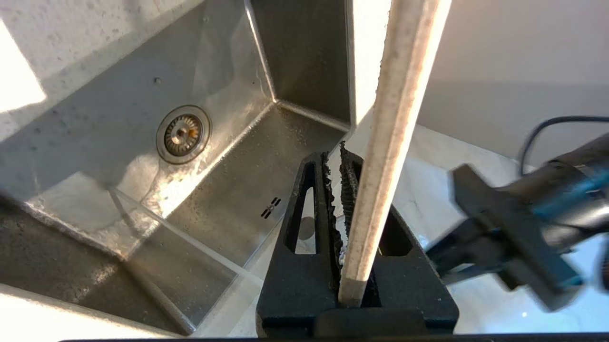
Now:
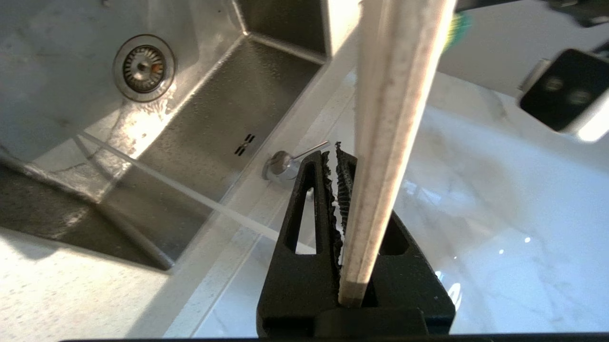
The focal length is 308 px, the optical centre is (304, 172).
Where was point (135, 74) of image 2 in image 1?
[173, 139]
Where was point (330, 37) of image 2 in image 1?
[355, 107]
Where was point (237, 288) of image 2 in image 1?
out of view
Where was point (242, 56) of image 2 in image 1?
[270, 121]
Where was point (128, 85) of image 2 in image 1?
[167, 149]
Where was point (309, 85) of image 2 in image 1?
[333, 151]
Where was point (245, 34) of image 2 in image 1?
[274, 101]
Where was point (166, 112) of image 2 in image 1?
[198, 173]
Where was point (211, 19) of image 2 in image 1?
[245, 89]
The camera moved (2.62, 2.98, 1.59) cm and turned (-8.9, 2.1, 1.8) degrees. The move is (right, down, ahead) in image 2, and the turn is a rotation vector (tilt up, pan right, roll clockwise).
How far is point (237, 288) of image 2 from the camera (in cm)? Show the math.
In image 1: out of view, so can't triangulate
Depth by eye ≈ 56.5 cm
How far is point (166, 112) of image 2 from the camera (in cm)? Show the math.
In image 1: (198, 173)
Lens distortion: small
Corrected for the turn = (198, 173) rotated by (8.9, -2.1, -1.8) degrees = (183, 128)
Shift in x = 183 - 166 = 17 px
Pixels from centre = 183 - 304 = -121 px
Depth = (focal length × move right - pixels from centre × move ahead) / shift = (308 × 2.62 - (-121) × 1.59) / 17 = (806.96 - (-192.39)) / 17 = 999.35 / 17 = 58.8 cm
